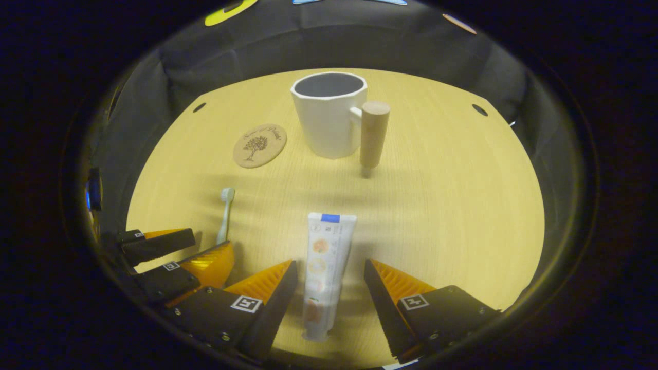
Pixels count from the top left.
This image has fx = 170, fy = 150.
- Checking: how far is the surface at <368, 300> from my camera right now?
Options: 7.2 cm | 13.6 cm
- 13.6 cm
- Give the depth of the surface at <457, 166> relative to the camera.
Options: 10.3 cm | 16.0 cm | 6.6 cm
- 16.0 cm
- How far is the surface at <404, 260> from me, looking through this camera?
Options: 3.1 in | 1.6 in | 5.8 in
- 5.8 in
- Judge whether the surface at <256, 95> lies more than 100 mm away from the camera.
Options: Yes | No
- Yes
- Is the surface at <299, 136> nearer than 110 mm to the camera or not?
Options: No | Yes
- No
